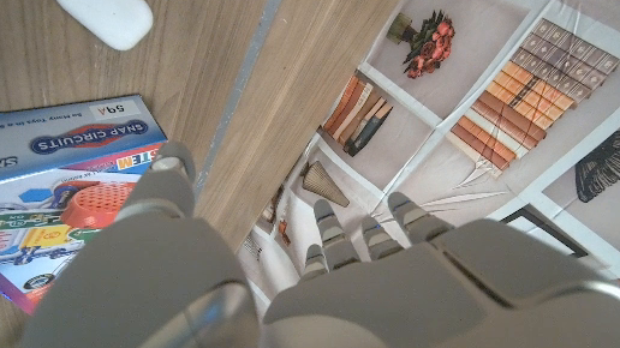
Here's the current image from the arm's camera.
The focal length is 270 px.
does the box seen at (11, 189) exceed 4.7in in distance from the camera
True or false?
true
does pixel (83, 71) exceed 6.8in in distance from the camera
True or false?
true
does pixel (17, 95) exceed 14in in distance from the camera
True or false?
false
